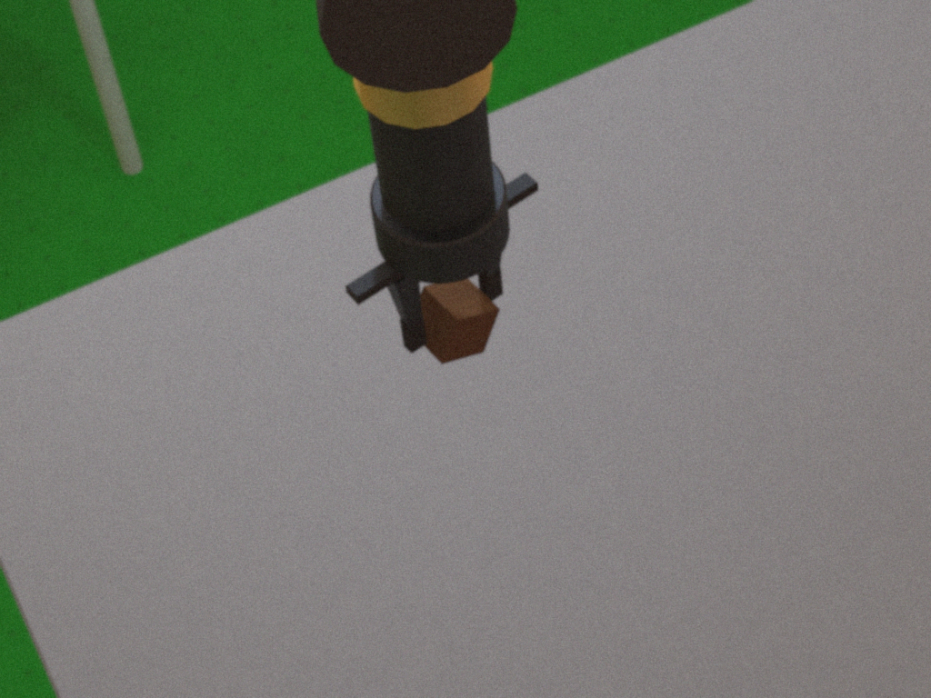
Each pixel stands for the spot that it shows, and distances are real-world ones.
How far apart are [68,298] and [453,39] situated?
61.9 centimetres

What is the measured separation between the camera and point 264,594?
1.165 metres

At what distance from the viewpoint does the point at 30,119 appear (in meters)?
2.703

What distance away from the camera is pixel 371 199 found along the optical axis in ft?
2.897

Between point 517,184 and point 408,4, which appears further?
point 517,184

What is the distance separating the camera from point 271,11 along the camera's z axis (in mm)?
2796

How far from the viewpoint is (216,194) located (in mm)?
2597

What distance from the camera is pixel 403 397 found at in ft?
4.077

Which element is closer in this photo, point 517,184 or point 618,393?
point 517,184

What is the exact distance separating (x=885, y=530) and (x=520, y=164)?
365 mm

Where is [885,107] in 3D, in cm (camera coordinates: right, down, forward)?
(28.7, -16.5, 135.9)

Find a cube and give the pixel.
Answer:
(456, 320)

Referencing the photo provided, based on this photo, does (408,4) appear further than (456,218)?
No

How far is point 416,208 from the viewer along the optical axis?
0.854m

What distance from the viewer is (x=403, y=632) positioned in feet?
3.752

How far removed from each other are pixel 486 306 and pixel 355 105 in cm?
176.0

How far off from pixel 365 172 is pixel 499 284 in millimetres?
422

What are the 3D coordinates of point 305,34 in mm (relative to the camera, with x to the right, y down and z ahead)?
(-222, -437, 2764)
